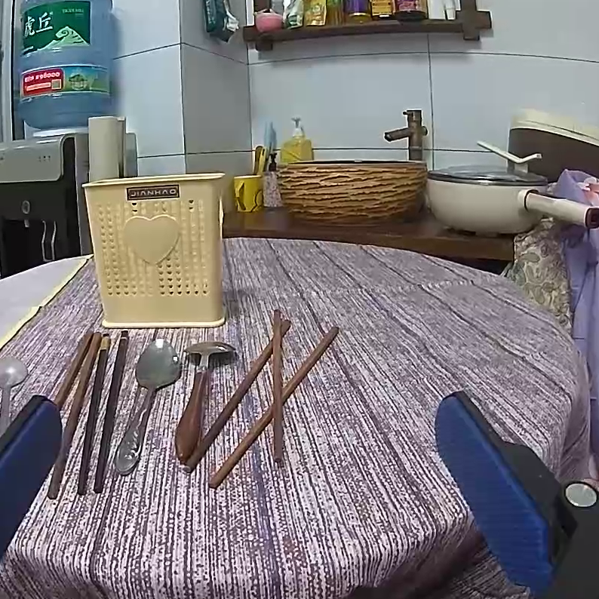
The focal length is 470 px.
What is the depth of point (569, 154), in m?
0.883
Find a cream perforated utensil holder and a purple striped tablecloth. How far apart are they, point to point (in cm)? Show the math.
Cream perforated utensil holder: pixel (160, 250), depth ≈ 45.7 cm
Purple striped tablecloth: pixel (322, 532), depth ≈ 19.6 cm
Gap in the image plane ≈ 19.0 cm
Depth gap = 45.7 - 19.6 = 26.1 cm
Distance = √(gap in the image plane² + depth gap²) = √(19.0² + 26.1²) = 32.3 cm
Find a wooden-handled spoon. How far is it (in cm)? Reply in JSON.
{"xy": [199, 389], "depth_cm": 32.4}
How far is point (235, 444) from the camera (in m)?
0.277
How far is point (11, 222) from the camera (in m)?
1.131
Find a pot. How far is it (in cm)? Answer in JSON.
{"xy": [488, 204], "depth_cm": 82.0}
